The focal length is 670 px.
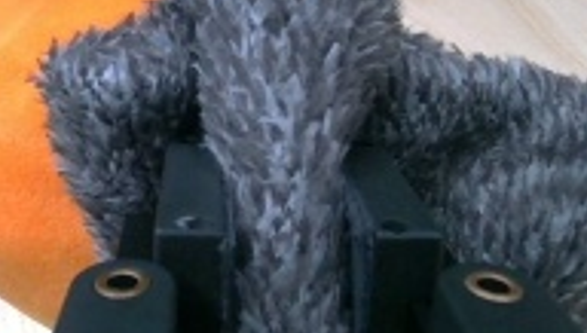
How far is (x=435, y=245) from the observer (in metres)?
0.073

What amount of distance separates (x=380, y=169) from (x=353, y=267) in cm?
1.4

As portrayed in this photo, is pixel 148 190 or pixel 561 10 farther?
pixel 561 10

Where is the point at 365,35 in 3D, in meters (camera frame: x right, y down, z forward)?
(0.009, -0.017, 0.089)

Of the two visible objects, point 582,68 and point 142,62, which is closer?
point 142,62

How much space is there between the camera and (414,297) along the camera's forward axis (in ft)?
0.244

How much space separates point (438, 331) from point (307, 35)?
39mm

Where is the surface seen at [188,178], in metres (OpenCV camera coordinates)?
(-0.013, 0.001, 0.081)

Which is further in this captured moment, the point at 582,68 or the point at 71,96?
the point at 582,68

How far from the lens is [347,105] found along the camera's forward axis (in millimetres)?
86

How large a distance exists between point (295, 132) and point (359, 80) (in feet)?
0.042

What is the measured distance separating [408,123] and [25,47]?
70mm

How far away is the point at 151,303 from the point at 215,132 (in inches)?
1.07

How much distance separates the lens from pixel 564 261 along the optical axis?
90 millimetres

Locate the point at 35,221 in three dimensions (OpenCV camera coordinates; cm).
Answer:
(-4.8, 1.0, 11.9)

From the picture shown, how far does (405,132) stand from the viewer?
0.313 feet

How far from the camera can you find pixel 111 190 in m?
0.089

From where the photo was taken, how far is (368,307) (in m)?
0.075

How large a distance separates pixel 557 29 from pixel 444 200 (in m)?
0.180

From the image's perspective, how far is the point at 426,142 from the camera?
0.095m

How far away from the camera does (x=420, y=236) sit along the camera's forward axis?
7.3cm
